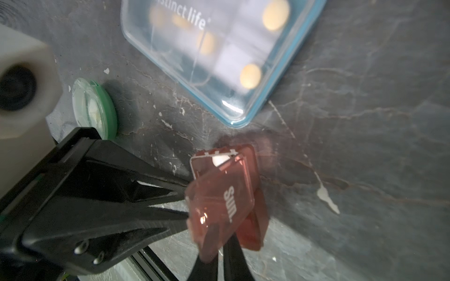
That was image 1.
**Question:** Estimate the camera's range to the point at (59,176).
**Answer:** 3.8 in, roughly.

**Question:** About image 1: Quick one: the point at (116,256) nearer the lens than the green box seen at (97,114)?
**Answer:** Yes.

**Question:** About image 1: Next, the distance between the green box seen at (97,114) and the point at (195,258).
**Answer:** Approximately 6.9 in.

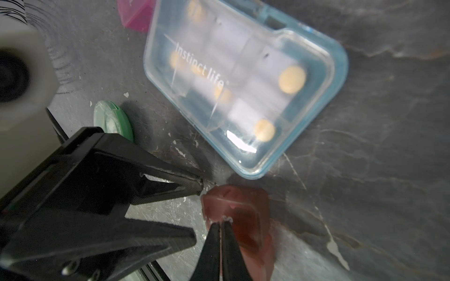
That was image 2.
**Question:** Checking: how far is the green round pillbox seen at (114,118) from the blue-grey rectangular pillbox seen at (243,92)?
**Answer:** Just about 5.9 in.

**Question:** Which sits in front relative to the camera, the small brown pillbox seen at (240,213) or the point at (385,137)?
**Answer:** It looks like the point at (385,137) is nearer.

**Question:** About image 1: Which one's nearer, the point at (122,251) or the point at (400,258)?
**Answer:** The nearer one is the point at (400,258).

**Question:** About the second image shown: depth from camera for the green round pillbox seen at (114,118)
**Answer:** 6.7 in, roughly.

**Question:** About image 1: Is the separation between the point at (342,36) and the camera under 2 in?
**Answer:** No.

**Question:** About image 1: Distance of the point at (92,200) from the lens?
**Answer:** Estimated at 3.6 in.

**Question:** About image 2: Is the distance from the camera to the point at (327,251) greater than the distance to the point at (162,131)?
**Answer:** No.

